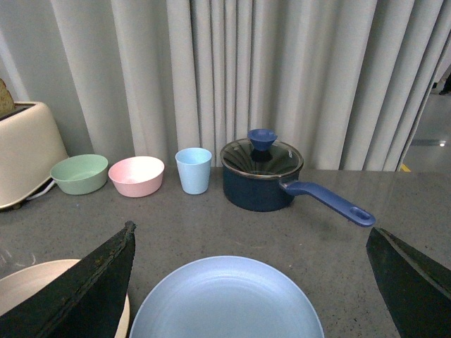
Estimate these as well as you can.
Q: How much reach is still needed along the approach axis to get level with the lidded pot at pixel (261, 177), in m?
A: Still 0.366 m.
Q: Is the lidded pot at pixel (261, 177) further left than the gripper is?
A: no
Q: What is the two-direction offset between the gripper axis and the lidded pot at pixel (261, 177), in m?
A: Shift 0.057 m right and 0.196 m down.
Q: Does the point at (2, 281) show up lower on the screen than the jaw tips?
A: Yes.
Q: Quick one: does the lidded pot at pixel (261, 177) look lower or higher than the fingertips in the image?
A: In the image, the lidded pot at pixel (261, 177) appears higher than the fingertips.
